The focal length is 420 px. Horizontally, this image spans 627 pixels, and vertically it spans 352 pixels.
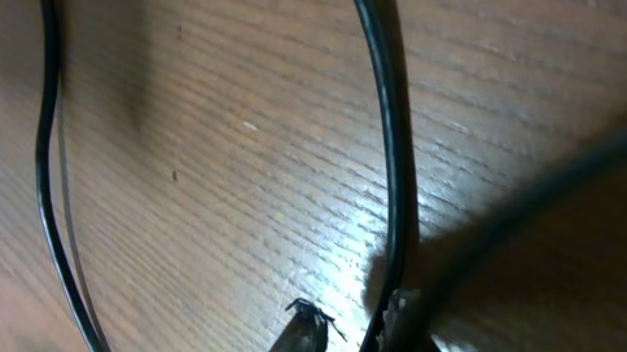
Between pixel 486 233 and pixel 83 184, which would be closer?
pixel 486 233

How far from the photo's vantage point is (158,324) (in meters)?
0.156

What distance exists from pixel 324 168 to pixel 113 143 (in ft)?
0.293

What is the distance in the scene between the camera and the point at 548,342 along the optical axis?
0.270 feet

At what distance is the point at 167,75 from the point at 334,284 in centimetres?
8.3

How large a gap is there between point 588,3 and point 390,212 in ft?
0.185

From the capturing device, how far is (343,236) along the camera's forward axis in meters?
0.107

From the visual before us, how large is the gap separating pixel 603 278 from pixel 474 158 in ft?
0.110

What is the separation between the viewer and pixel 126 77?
0.483ft

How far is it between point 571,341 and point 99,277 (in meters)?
0.168

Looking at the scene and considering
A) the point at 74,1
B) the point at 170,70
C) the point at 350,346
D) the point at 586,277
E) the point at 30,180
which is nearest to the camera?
the point at 586,277

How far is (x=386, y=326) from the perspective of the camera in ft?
0.302

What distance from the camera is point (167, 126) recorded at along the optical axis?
0.139 meters

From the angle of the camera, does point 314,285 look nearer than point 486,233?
No

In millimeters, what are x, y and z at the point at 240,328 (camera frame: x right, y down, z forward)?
(-23, 48, 133)

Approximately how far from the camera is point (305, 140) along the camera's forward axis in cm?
11.0

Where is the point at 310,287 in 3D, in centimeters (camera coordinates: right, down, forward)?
(-0.1, 3.1, 11.5)

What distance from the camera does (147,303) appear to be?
0.159m

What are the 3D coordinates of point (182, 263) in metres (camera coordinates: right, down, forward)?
(-0.044, 0.030, 0.144)

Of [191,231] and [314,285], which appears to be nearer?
[314,285]

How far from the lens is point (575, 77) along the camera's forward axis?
0.075 m

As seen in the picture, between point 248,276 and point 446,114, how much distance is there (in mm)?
76

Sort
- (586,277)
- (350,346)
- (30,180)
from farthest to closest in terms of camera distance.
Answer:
(30,180), (350,346), (586,277)
